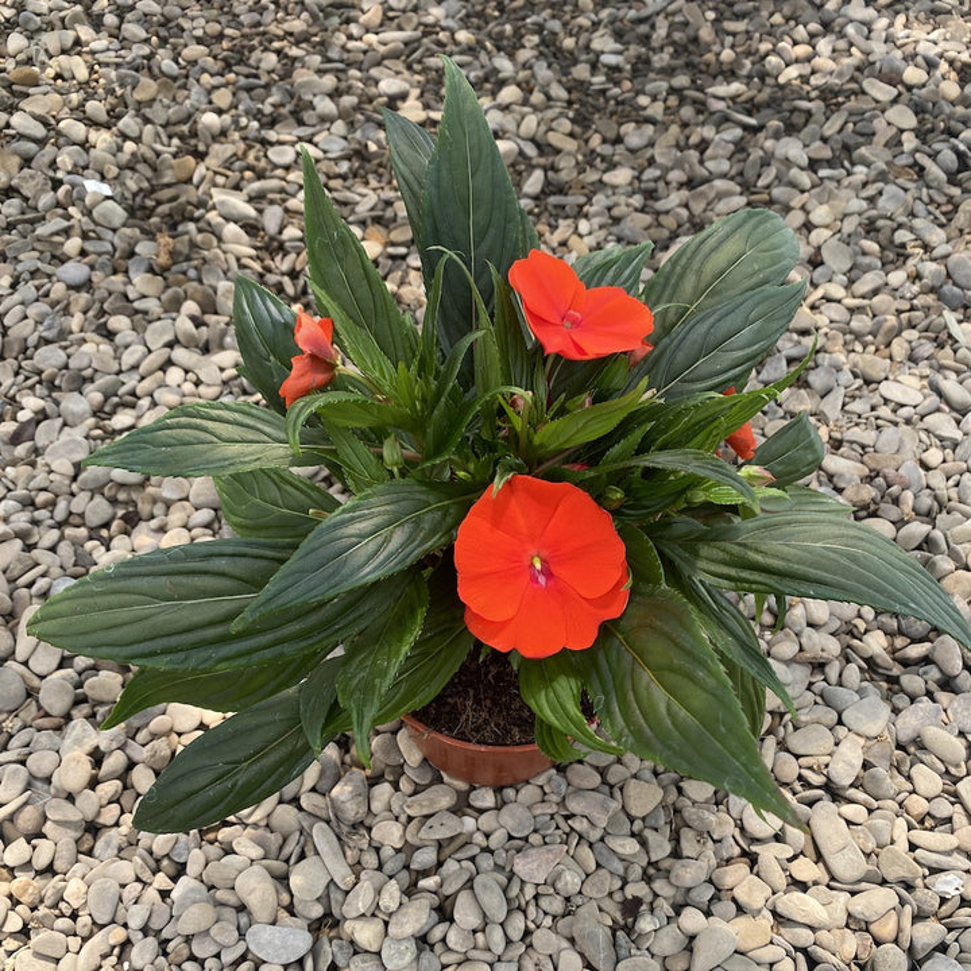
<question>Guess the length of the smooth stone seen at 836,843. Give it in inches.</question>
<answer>2.3 inches</answer>
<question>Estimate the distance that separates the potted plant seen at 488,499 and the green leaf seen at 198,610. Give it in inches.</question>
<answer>6.5 inches</answer>
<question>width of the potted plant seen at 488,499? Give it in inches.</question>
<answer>17.1 inches</answer>
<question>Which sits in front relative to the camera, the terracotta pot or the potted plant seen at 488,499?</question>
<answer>The potted plant</answer>
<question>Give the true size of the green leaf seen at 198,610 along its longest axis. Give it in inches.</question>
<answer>7.5 inches</answer>
